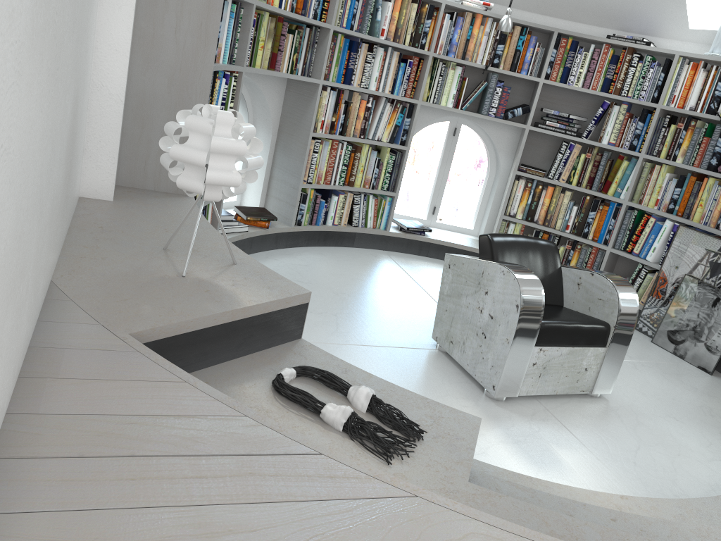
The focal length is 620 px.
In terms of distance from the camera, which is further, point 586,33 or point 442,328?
point 586,33

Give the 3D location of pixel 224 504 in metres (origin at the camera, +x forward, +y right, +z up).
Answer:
(1.06, -0.23, -0.43)

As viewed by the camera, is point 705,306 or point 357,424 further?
point 705,306

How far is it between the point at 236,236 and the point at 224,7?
1520 millimetres

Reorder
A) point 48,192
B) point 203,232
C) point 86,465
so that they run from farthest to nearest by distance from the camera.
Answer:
1. point 203,232
2. point 48,192
3. point 86,465

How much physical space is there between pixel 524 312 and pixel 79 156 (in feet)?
6.76

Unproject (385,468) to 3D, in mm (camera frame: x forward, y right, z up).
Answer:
(1542, 62, -536)

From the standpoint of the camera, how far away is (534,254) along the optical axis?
3.63 m

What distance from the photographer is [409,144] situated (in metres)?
5.10

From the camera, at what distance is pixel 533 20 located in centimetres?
523

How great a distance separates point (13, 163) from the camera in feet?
3.07

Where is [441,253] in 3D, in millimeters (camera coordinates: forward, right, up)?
(5466, 712, -19)

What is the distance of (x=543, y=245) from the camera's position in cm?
369

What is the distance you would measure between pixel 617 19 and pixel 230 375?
15.0ft

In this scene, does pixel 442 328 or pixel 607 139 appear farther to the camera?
pixel 607 139

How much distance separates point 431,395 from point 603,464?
0.83m

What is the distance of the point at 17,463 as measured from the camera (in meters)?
1.04

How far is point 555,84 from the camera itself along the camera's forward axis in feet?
16.4

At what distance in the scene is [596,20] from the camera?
16.7ft

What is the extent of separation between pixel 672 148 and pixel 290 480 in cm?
450

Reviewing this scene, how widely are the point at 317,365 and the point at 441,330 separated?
1.71 metres

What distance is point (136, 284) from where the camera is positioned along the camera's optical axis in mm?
1833

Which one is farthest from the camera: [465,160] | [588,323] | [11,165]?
[465,160]
